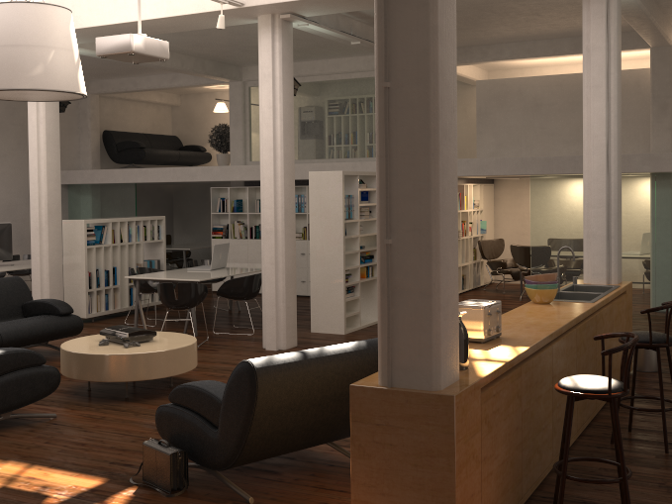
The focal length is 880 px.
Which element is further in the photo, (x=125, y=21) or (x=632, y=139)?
(x=632, y=139)

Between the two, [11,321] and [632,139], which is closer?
[11,321]

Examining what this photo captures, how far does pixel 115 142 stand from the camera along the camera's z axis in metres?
23.3

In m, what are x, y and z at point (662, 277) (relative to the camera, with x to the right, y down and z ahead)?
(6.01, 0.47, 16.26)

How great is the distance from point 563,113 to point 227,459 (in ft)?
43.2

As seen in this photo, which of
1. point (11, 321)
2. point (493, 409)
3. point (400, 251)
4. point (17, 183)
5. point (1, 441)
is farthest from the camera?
point (17, 183)

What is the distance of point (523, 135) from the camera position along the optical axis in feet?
60.0

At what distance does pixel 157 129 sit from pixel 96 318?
10387 millimetres

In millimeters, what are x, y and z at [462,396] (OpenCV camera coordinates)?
(760, 866, 5318)

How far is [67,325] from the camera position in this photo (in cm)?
1274

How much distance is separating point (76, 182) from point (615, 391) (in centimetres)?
1819

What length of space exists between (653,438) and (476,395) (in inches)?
144

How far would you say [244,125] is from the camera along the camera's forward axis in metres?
20.8

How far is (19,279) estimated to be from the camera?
13.5m

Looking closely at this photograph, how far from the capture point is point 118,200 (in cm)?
2193

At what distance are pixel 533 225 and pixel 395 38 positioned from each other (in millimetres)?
12543

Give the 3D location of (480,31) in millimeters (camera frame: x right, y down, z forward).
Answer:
(2707, -4135, 16331)

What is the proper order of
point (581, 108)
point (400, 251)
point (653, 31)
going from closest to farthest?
point (400, 251)
point (653, 31)
point (581, 108)

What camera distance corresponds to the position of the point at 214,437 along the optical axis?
6.88m

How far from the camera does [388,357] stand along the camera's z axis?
17.7 ft

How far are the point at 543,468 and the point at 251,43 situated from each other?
12151 millimetres

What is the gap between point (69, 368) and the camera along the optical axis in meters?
10.1

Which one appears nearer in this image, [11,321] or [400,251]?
[400,251]
